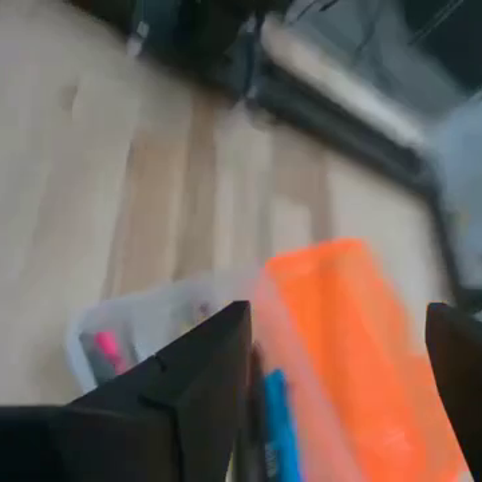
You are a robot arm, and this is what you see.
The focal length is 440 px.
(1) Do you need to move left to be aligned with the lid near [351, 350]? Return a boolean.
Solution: False
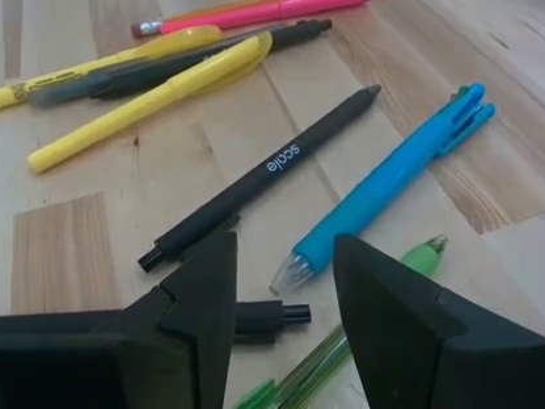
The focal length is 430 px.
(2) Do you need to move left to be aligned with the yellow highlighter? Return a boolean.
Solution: True
